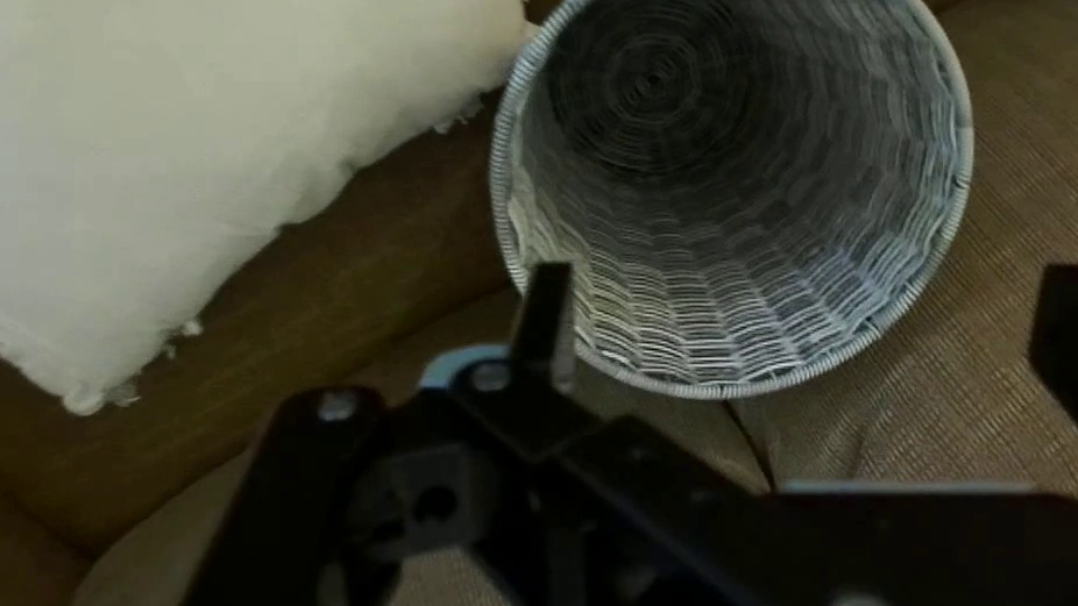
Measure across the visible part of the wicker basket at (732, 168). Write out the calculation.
Physical size ≈ 29.0 cm
Opposite edges: (491, 166), (971, 166)
Size in pixels = 971 - 491 = 480 px
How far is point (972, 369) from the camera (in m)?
0.55
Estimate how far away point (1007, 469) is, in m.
0.52
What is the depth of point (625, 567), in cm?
10.1
